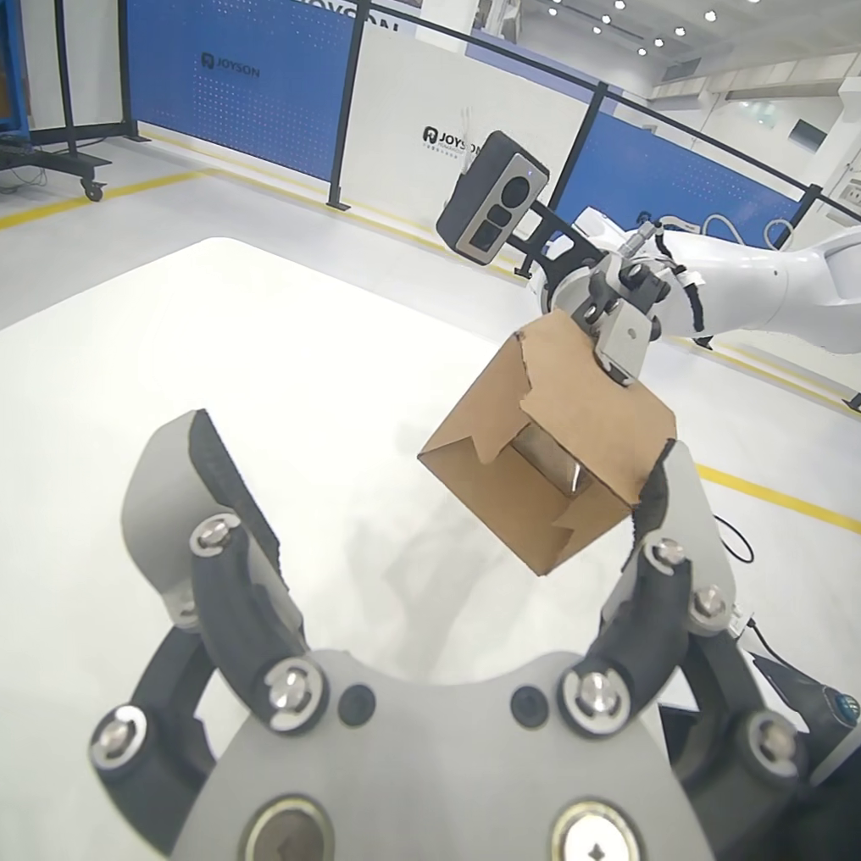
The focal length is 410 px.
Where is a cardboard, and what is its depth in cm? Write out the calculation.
Position in the image: (537, 489)
Endpoints: (481, 520), (611, 380)
Span in pixels = sqrt((611 - 481)^2 + (520 - 380)^2) = 191 px
Physical span ≈ 8.5 cm
Distance from the camera = focal length * physical span / span in pixels = 410 * 8.5 / 191 = 18.2 cm
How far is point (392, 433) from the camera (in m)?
0.400
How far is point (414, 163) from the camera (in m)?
2.578
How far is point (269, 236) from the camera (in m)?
2.147
